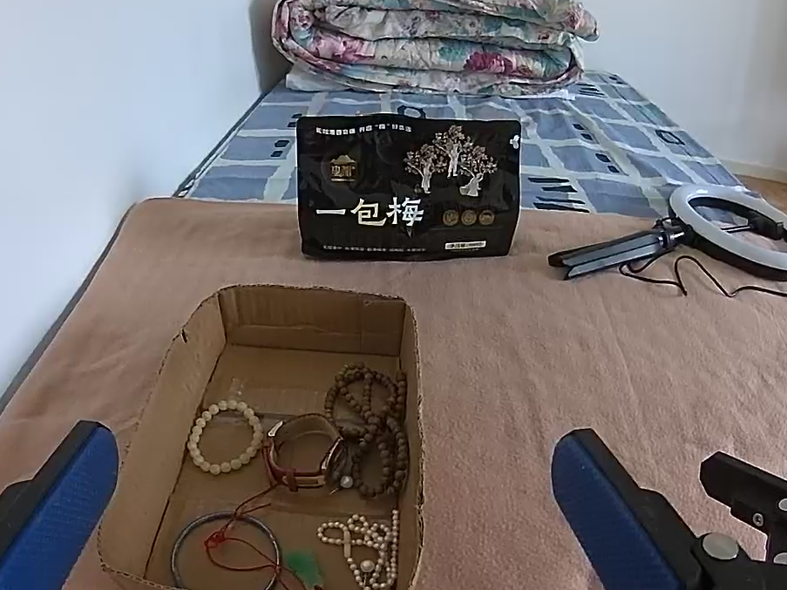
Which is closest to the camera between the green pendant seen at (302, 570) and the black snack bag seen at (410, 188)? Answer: The green pendant
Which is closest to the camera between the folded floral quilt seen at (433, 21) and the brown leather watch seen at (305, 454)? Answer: The brown leather watch
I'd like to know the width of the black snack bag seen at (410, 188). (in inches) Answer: 6.1 inches
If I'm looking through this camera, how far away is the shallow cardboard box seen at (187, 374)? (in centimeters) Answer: 39.5 centimeters
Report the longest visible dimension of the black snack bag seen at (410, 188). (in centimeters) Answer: 23.7 centimeters
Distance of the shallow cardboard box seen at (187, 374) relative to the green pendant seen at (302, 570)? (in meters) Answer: 0.173 meters
